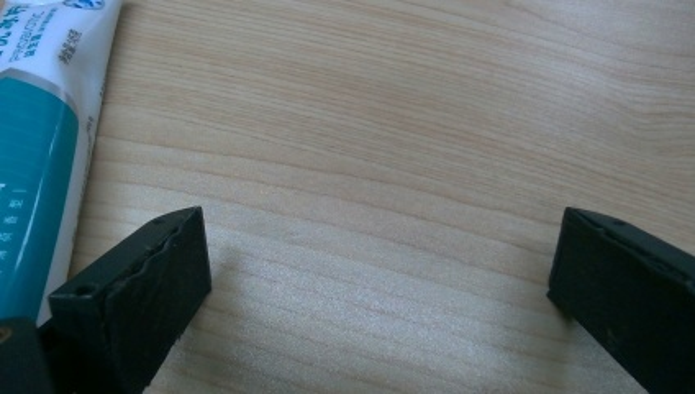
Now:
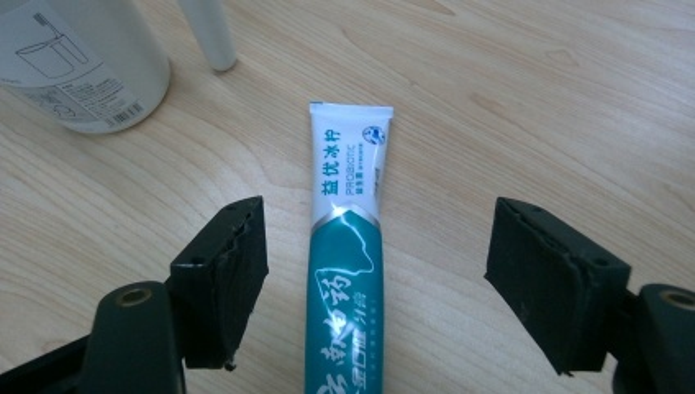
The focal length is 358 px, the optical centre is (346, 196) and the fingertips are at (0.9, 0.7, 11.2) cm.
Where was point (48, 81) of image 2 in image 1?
out of view
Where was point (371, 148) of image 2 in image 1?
[69, 11]
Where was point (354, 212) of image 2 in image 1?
[14, 79]
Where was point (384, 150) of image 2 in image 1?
[100, 16]
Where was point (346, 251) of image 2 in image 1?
out of view
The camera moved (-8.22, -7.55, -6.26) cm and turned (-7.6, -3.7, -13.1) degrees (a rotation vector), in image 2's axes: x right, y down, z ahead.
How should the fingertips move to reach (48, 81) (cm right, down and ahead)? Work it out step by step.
Same point in image 1: out of view, so can't triangulate
Depth by eye ≈ 14.8 cm
Right of the camera ≈ -12.5 cm
Down from the camera ≈ -4.8 cm
Offset = (right, down, depth) - fingertips = (-12.5, -4.8, 14.8) - (0.9, 0.7, 11.2) = (-13.4, -5.5, 3.6) cm
Between the fingers? no
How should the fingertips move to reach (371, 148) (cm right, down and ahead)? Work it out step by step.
Same point in image 1: (69, 11)
Lens distortion: small
Without the rotation = (69, 11) rotated by (7.6, 3.7, 13.1) degrees = (137, -104)
Shift in y = -104 - 148 = -252 px
Pixels from centre = -104 - 196 = -300 px
Depth = (focal length × move down - pixels from centre × move ahead) / shift = (358 × (-7.55) - (-300) × (-6.26)) / (-252) = (-2702.9 - 1878) / (-252) = -4580.9 / (-252) = 18.2 cm
Right of the camera = (x - centre x) × depth / focal length = (371 - 346) × 18.2 / 358 = 1.3 cm
Down from the camera = (y - centre y) × depth / focal length = (148 - 196) × 18.2 / 358 = -2.4 cm
Offset = (right, down, depth) - fingertips = (1.3, -2.4, 18.2) - (0.9, 0.7, 11.2) = (0.4, -3.1, 7.0) cm
Between the fingers? no
